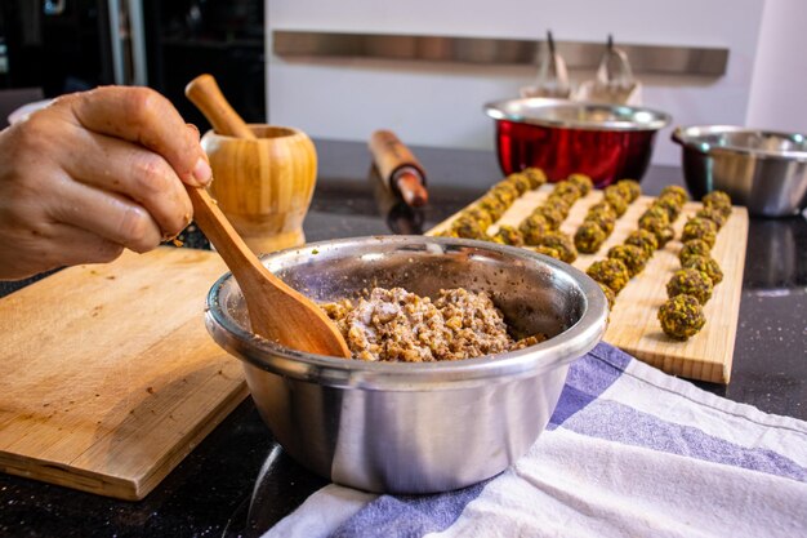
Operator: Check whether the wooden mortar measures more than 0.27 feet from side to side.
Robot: yes
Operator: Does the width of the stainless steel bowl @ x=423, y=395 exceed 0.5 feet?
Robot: yes
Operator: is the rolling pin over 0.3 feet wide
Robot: no
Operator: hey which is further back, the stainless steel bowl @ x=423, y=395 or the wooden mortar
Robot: wooden mortar
